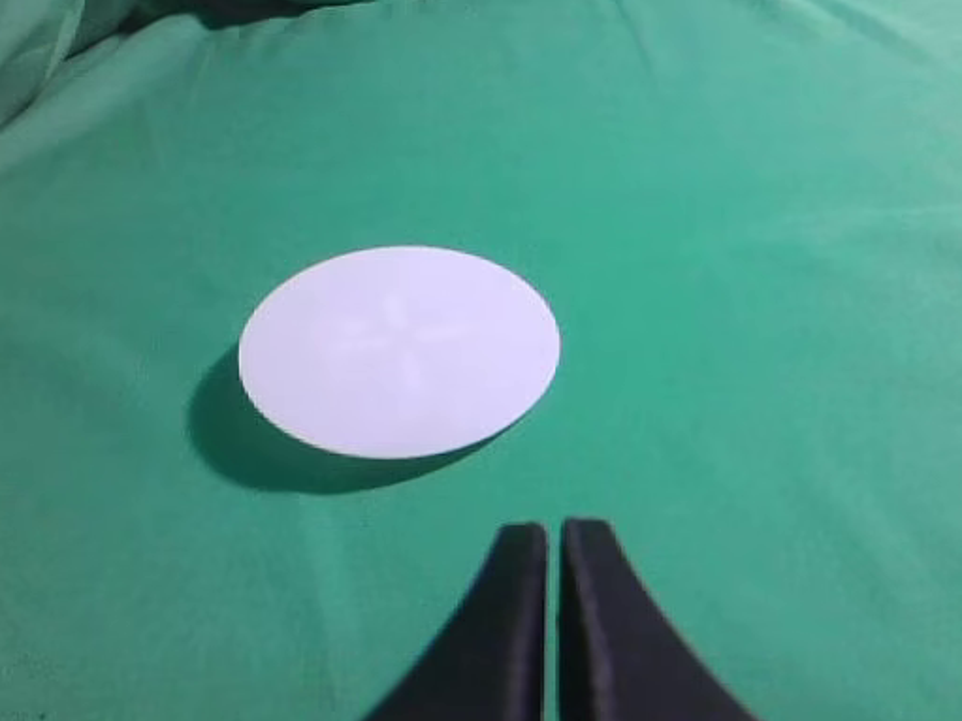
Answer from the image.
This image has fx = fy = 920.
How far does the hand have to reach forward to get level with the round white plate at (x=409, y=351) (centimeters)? 21.8
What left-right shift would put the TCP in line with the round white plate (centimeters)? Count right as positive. -5.2
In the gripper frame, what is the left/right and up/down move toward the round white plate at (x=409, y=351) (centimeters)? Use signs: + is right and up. -5.2, -5.1
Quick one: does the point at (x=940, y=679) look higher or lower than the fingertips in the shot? lower
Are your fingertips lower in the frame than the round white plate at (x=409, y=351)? yes
